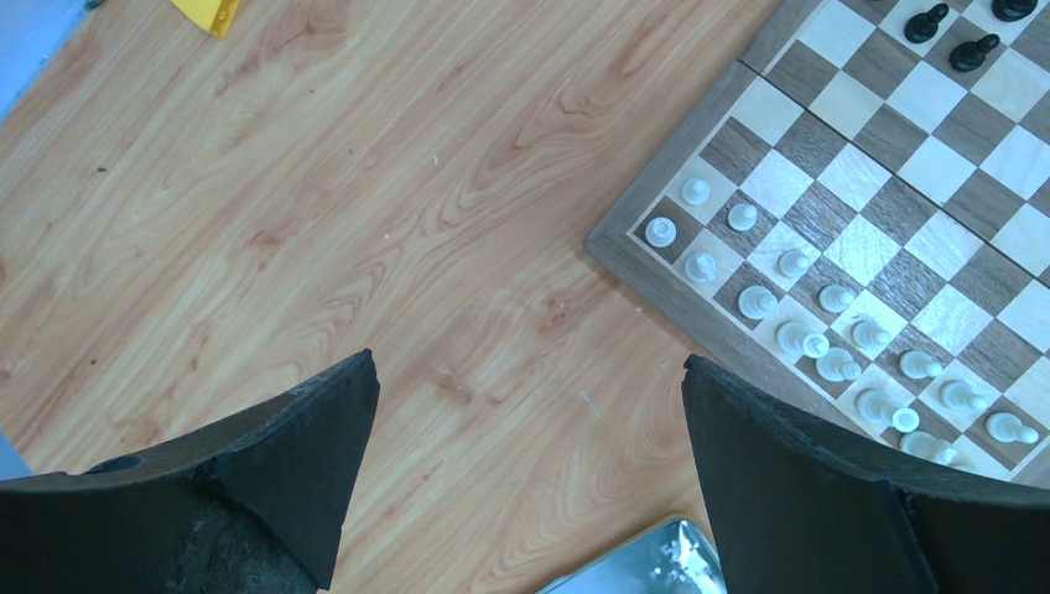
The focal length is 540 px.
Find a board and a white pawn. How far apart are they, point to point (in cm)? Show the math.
Board: pixel (913, 235), depth ≈ 29.9 cm
White pawn: pixel (920, 368), depth ≈ 29.2 cm
Offset across the image ≈ 7.4 cm
Depth offset = 29.9 - 29.2 = 0.7 cm
Total distance = √(offset across the image² + depth offset²) = √(7.4² + 0.7²) = 7.4 cm
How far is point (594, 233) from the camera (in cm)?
33.2
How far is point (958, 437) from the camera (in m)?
0.297
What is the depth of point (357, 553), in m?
0.391
